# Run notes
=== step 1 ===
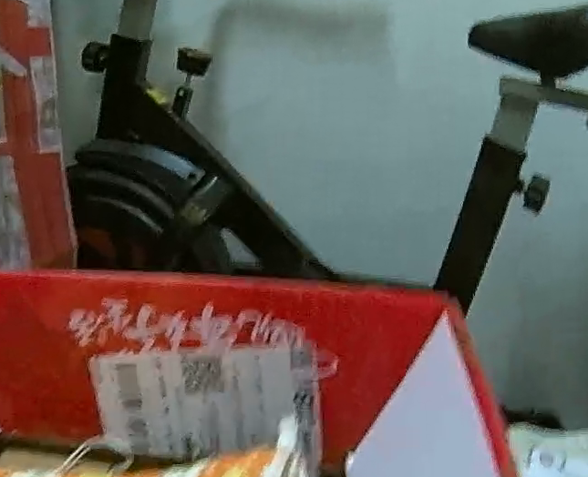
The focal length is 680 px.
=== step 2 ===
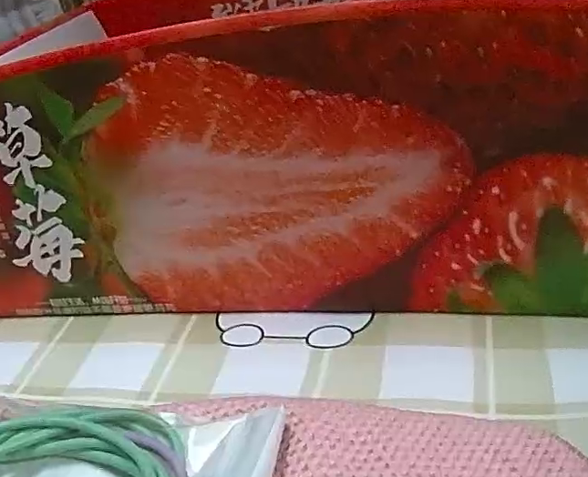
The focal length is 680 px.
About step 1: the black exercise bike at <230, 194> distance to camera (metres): 1.062
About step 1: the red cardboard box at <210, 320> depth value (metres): 0.370
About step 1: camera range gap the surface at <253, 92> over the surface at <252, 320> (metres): 0.923
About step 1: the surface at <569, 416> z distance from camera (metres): 1.233
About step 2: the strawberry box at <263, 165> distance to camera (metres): 0.266
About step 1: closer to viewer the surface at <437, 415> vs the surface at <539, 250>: surface at <437, 415>
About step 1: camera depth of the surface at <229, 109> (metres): 1.313
